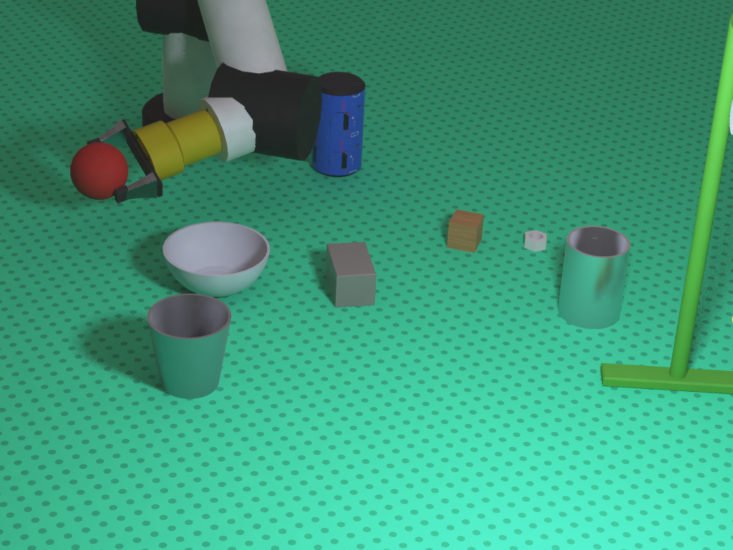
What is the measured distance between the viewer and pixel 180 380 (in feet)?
5.555

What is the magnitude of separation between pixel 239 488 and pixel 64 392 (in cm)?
24.0

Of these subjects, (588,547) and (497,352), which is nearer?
(588,547)

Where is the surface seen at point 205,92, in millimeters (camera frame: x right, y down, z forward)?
(-209, -238, 2158)

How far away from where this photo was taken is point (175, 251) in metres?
1.900

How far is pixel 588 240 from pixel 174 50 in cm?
61.3

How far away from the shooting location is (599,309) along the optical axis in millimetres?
1844

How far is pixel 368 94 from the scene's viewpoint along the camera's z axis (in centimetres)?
235.3

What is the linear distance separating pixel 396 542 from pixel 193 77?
0.829 m

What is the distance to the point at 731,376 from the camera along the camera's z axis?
1.769 metres

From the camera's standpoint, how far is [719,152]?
1619mm

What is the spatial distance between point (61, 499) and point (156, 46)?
1054mm

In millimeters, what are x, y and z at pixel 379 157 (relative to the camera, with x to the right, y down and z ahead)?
(17, -155, 2188)

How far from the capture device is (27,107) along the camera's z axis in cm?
226.7

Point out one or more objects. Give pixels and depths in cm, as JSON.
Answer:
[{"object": "cup", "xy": [189, 356], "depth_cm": 167.1}, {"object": "block", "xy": [465, 230], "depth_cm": 197.7}]

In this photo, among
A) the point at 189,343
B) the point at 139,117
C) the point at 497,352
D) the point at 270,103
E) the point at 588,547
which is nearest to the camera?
the point at 588,547

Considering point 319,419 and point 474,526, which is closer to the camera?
point 474,526

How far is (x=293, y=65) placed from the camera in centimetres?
242.5
